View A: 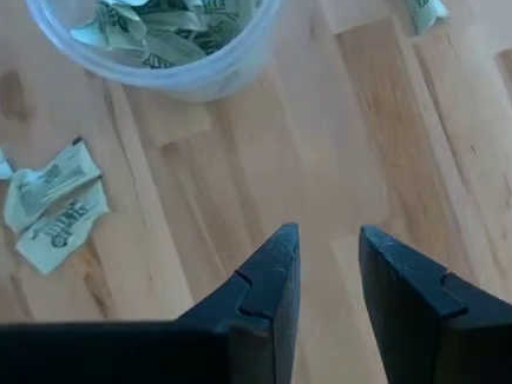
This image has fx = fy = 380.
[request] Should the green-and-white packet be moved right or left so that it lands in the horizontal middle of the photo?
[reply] right
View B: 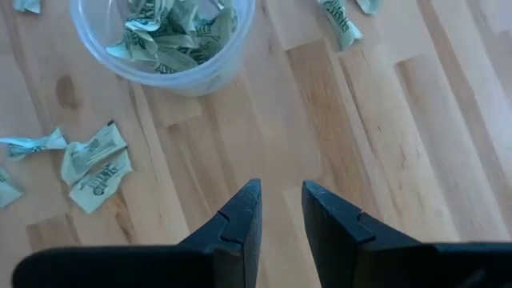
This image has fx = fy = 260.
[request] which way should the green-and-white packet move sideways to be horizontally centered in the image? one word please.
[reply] right
